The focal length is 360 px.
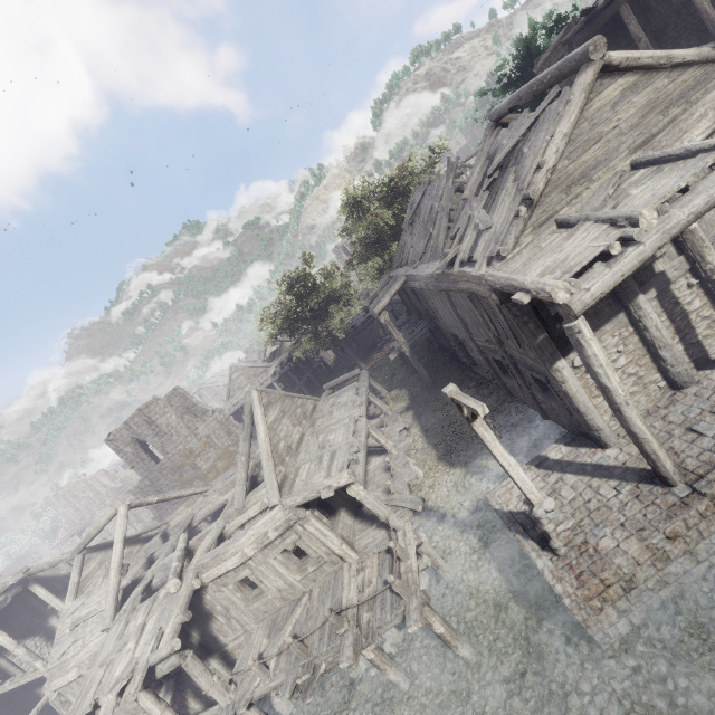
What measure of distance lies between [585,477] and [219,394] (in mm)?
66222

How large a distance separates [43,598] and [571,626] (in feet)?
85.6

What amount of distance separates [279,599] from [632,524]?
1106 centimetres

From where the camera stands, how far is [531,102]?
28.8m

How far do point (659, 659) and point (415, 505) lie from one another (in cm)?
652

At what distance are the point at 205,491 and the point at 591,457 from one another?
20.1 m

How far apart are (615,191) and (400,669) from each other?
1396 cm

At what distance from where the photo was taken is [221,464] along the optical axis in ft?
97.4

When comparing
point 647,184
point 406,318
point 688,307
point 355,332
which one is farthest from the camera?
point 355,332

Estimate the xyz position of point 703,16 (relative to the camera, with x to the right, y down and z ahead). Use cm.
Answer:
(1665, -1644, 1722)

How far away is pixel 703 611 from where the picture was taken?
713cm

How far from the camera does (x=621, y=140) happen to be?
29.3 feet

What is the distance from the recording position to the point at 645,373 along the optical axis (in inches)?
389

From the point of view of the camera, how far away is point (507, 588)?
10180mm

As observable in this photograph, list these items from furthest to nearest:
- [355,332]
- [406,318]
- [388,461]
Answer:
[355,332] → [406,318] → [388,461]

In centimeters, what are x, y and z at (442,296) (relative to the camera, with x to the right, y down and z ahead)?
(351, -250, 1467)

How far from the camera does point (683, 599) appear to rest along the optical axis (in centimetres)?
747

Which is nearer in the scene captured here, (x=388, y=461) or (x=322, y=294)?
(x=388, y=461)

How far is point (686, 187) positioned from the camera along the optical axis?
23.6 feet

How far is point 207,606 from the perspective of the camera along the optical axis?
1291cm

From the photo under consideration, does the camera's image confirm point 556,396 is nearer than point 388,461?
Yes

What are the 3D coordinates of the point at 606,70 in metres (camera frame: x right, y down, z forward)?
(5.82, -6.71, 8.37)

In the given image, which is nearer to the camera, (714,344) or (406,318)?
(714,344)
